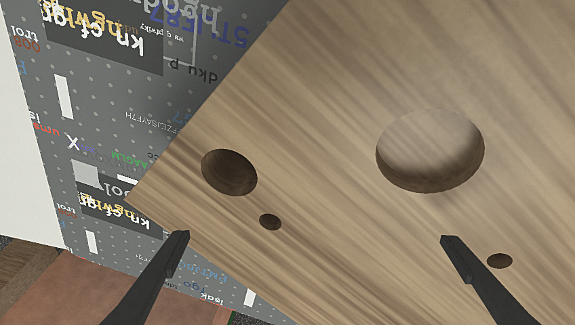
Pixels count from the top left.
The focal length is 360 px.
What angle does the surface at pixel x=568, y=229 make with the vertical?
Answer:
90 deg.
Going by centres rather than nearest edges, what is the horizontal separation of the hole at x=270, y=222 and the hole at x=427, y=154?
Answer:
3.5 inches.
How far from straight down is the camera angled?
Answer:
38 deg.
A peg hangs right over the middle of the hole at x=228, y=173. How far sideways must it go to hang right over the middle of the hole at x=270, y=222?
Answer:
1.4 inches.
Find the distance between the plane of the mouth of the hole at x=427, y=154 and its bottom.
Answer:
0.4 inches.
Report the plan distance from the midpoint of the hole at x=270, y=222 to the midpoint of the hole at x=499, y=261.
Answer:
4.5 inches.
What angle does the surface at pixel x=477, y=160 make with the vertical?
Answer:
0 deg.
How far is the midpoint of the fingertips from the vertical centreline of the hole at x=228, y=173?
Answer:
1.9 inches.
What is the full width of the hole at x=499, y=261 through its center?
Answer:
0.4 inches.
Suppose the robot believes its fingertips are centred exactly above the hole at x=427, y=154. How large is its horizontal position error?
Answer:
2.0 inches.
